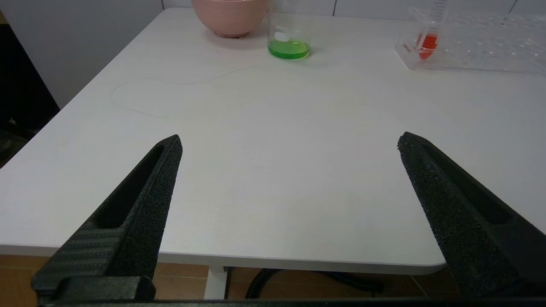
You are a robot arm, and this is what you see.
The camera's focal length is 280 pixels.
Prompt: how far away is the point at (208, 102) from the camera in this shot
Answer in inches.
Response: 14.2

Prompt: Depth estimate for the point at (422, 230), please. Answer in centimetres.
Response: 23.8

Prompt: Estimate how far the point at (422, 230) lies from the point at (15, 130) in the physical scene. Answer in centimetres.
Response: 154.1

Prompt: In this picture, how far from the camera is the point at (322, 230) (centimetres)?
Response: 23.5

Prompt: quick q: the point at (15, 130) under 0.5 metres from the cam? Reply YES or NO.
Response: NO

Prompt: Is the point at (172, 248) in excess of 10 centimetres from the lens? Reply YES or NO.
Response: YES

